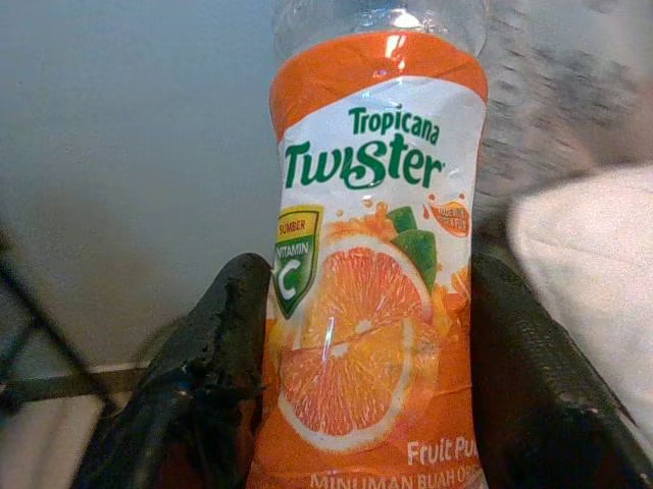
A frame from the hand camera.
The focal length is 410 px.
is the point at x=110, y=44 behind the point at x=454, y=115 depth-wise
Answer: yep
How far away does the point at x=330, y=360 sit from the point where this was shot?
Answer: 2.8 in
What depth would a depth sensor at the camera report for the label located at x=373, y=295?
Answer: 2.9 in
From the camera's point of view, how much farther is the point at x=60, y=340 than the point at x=269, y=394?
Answer: 32.7 in
distance the label located at x=373, y=295 and the point at x=110, y=44
Answer: 26.5 in
So how far away from us is the point at x=266, y=427 in this picture?
Answer: 2.9 in
Distance of the point at x=60, y=340 relative to the point at x=201, y=309?
Answer: 40.1 in
Can you tell how far the point at x=201, y=309 is from the camera?
Answer: 3.0 in
